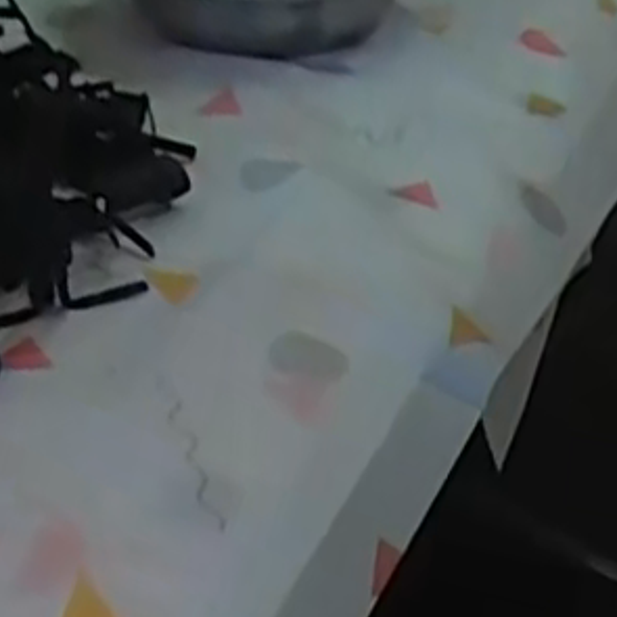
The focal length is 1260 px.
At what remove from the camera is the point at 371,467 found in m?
0.462

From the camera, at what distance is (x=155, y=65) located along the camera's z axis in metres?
0.729

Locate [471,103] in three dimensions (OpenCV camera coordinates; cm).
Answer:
(8.9, -11.2, 69.6)

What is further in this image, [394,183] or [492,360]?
[394,183]

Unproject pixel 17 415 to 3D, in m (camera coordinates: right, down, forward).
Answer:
(-0.112, 0.041, 0.489)

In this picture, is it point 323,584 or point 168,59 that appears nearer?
point 323,584

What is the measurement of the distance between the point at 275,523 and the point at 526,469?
732 mm

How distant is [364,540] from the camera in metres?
0.448

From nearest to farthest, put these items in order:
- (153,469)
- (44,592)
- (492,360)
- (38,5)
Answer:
(44,592) → (153,469) → (492,360) → (38,5)

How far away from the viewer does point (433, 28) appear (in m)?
0.785

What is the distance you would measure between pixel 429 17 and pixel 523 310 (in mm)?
285

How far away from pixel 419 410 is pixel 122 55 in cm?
33.4

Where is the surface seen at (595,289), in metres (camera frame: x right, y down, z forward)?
(0.239, -0.016, 1.044)

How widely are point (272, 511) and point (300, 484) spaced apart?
0.057ft

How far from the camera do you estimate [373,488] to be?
18.07 inches

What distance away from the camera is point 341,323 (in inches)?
20.66

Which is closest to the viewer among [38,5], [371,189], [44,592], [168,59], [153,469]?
[44,592]

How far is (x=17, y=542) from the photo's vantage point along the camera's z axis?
1.413 ft

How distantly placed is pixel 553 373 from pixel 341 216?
537 mm

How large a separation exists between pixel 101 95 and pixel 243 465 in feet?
0.980

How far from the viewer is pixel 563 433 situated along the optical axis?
1.114 metres

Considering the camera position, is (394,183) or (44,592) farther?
(394,183)

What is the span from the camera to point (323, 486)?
0.454 meters
